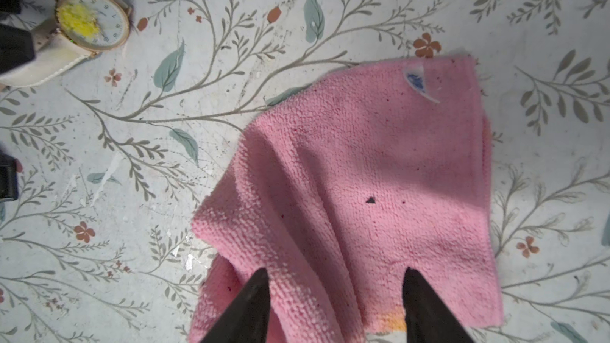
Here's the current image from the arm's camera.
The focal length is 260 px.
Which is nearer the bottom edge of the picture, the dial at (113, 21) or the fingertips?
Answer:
The fingertips are closer to the bottom edge than the dial at (113, 21).
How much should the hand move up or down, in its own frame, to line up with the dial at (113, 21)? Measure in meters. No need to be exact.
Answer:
Move the gripper 0.08 meters up.
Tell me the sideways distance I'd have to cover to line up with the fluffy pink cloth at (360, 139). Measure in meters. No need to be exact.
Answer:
0.01 meters to the right, roughly.
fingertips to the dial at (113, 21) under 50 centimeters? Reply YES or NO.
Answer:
YES
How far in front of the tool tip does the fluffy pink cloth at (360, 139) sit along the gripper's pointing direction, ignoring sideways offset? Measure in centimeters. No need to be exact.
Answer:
About 7 centimeters along the axis.
